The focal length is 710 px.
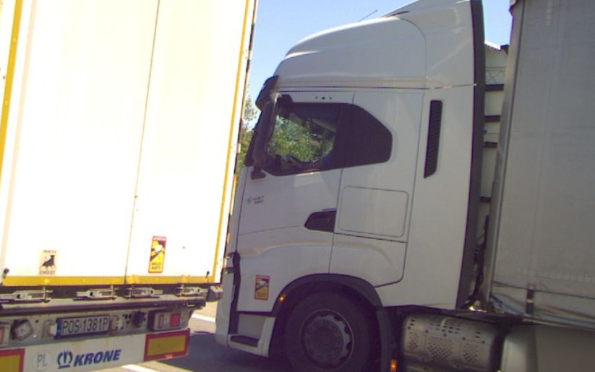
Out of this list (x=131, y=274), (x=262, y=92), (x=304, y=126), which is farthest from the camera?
(x=304, y=126)

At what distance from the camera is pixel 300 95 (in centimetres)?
474

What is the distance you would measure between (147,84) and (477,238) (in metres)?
4.17

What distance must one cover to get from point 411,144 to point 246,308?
3.23 meters

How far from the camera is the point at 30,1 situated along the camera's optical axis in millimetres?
3389

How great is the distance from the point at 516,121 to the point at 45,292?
4802 millimetres

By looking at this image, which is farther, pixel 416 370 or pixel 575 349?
pixel 416 370

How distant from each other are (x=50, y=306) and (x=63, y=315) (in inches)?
4.2

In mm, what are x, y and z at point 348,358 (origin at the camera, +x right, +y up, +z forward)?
(505, -1730, 7426)

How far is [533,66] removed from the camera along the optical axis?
664cm

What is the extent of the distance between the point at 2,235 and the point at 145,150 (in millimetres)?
838

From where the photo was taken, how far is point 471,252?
261 inches

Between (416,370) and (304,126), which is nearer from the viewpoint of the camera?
(304,126)

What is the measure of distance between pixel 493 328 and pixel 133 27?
4.83 m

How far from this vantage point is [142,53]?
3045mm

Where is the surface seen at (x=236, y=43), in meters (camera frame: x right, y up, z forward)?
(-0.34, 0.74, 3.90)

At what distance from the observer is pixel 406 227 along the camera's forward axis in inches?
270

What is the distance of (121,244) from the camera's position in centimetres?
305

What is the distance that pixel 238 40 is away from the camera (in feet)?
12.8

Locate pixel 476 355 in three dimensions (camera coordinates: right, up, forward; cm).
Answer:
(161, -149, 665)

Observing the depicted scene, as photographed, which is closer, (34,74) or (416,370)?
(34,74)

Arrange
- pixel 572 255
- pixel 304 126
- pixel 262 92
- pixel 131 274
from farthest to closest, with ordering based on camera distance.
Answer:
pixel 572 255 → pixel 304 126 → pixel 262 92 → pixel 131 274

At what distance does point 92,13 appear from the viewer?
320 centimetres
